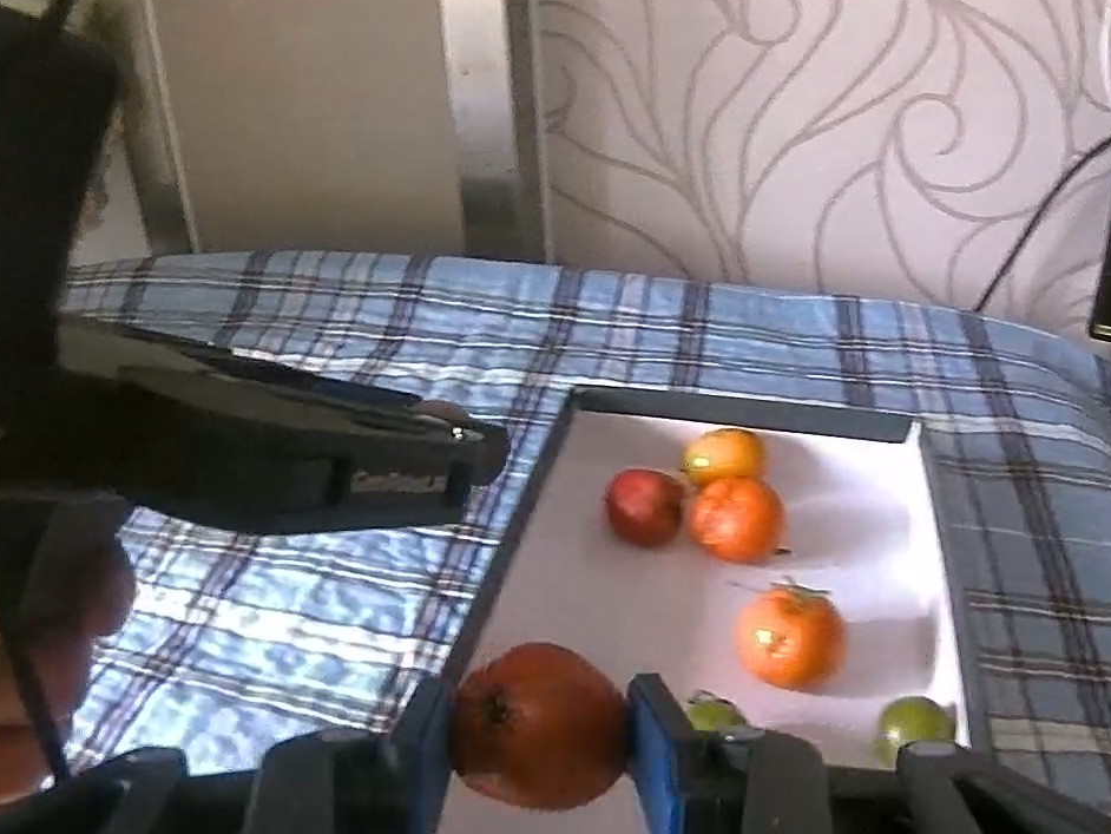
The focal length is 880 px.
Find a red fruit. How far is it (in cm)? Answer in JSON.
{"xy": [541, 727], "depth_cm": 12.1}
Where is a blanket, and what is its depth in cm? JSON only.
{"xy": [1032, 545], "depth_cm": 36.3}
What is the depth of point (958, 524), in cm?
38.0
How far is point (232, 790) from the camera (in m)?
0.084
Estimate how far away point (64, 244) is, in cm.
11.6
